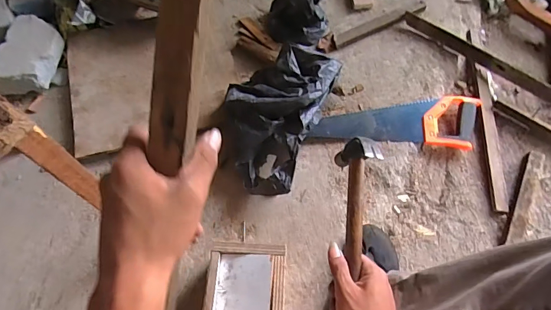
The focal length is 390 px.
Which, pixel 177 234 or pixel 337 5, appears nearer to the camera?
pixel 177 234

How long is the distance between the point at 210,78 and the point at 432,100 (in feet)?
1.66

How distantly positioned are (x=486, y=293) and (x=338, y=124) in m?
0.45

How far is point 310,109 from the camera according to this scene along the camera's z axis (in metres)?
0.75

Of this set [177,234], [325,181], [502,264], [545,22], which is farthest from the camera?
[545,22]

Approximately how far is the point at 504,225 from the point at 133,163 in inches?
29.07

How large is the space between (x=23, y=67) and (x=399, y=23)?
0.88m

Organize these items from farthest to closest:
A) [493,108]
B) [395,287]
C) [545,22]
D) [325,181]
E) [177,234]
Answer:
[545,22]
[493,108]
[325,181]
[395,287]
[177,234]

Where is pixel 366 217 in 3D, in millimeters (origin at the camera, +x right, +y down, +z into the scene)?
(178, 123, 759)

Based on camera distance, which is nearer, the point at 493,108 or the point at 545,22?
the point at 493,108

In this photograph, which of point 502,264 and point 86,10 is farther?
point 86,10

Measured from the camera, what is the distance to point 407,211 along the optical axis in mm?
789

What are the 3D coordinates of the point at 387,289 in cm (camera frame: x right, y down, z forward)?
(12.7, 15.3, 44.0)

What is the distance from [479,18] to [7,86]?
1.12 meters

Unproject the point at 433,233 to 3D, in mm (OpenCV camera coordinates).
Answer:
(311, 154, 760)

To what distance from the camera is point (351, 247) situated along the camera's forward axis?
0.48 m

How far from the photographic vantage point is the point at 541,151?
82.1 cm

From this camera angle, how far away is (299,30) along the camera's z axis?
93.0 centimetres

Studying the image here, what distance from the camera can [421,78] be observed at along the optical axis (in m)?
0.89

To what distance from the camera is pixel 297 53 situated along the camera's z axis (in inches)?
30.18

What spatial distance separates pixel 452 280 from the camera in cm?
52.6

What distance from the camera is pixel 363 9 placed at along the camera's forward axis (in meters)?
1.00

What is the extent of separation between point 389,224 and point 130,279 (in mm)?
613
